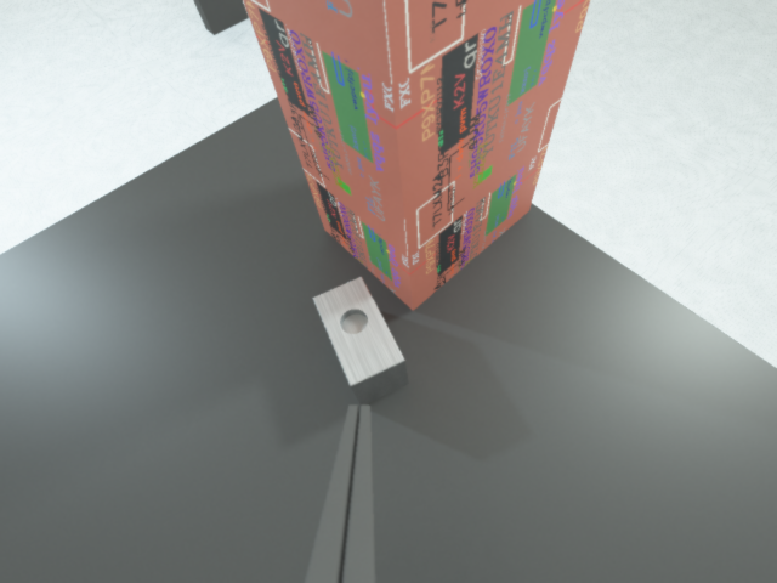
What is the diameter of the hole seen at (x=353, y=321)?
roughly 0.017 meters

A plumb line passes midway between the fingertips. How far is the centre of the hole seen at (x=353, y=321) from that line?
roughly 0.085 meters

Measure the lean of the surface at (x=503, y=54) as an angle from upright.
roughly 0°

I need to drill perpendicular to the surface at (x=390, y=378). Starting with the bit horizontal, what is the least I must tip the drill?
roughly 0°

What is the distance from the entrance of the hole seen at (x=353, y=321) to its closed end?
roughly 0.007 meters

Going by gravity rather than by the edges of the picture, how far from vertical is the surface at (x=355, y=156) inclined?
roughly 0°

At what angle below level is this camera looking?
roughly 59°

